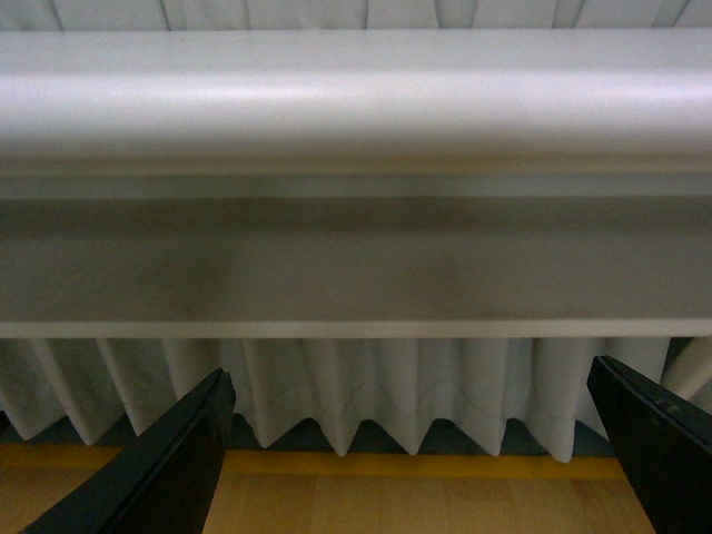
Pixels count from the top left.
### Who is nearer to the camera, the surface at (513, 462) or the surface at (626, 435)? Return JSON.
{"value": "surface at (626, 435)"}

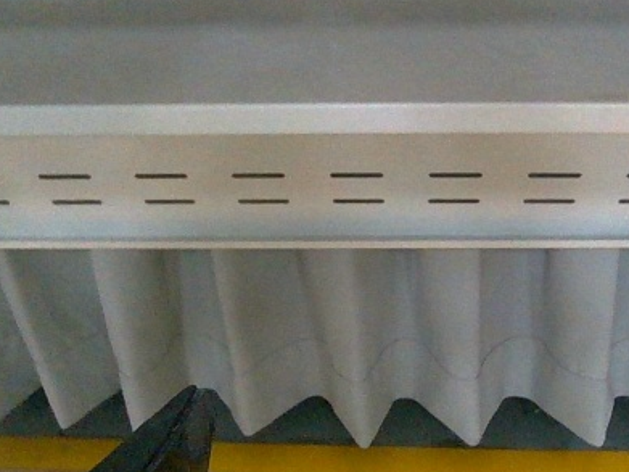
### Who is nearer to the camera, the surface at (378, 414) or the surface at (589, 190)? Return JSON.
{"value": "surface at (589, 190)"}

